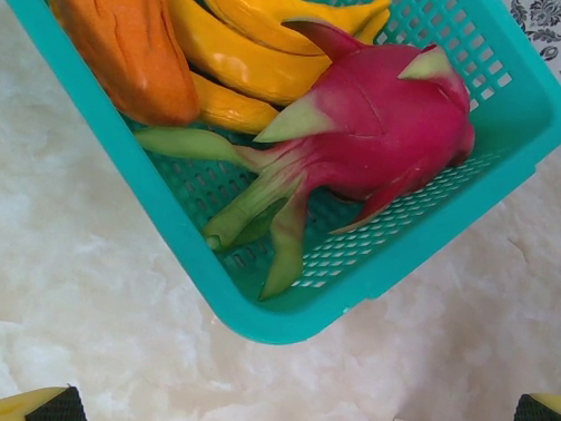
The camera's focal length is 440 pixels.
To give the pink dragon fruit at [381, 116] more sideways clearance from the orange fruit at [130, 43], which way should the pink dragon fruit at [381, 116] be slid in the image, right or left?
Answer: Right.
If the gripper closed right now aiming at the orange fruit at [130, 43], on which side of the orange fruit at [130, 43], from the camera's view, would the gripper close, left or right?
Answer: Right.
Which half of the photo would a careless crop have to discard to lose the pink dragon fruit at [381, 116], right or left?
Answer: Right.
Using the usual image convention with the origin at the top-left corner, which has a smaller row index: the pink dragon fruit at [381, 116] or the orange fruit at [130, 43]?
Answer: The orange fruit.
